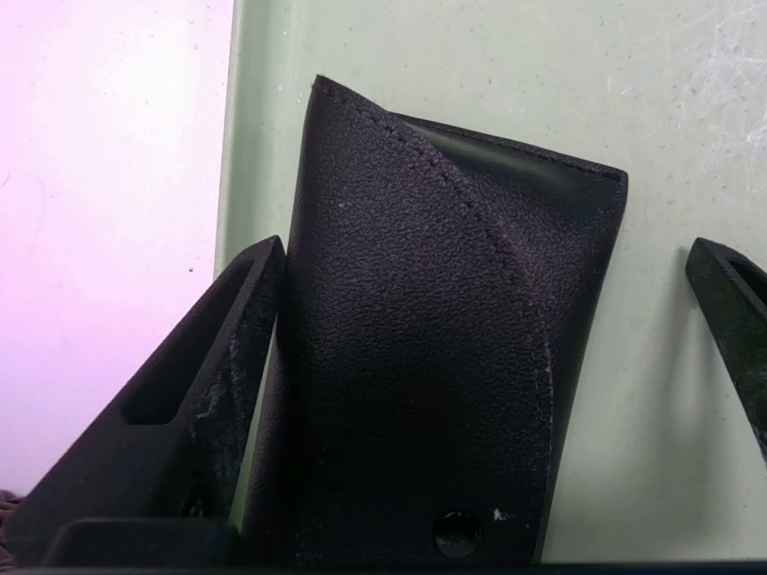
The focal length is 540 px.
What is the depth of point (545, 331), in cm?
10.9
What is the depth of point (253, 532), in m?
0.112
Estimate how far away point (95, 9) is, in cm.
17.0
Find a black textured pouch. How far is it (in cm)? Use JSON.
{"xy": [456, 222], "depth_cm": 10.4}
